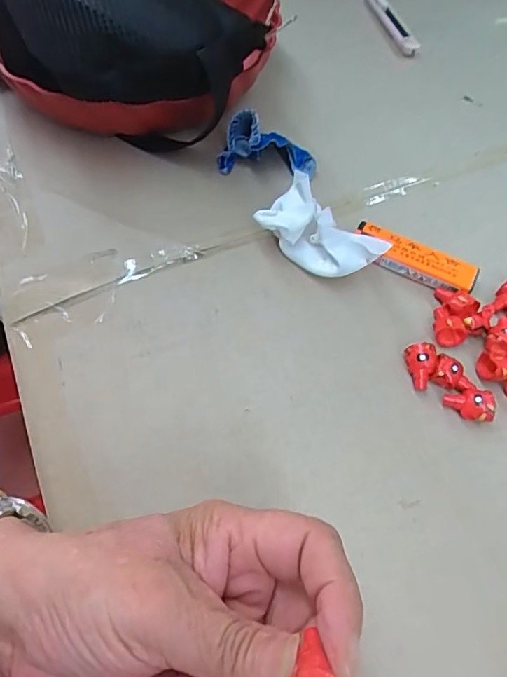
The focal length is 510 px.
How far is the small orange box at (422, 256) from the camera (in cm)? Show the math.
Endpoints: (355, 231), (476, 280)
Physical span ≈ 8.4 cm
Span in the image = √((476 − 355)² + (280 − 231)²) = 131 px
Depth = focal length × physical span / span in the image = 510 × 8.4 / 131 = 32.7 cm
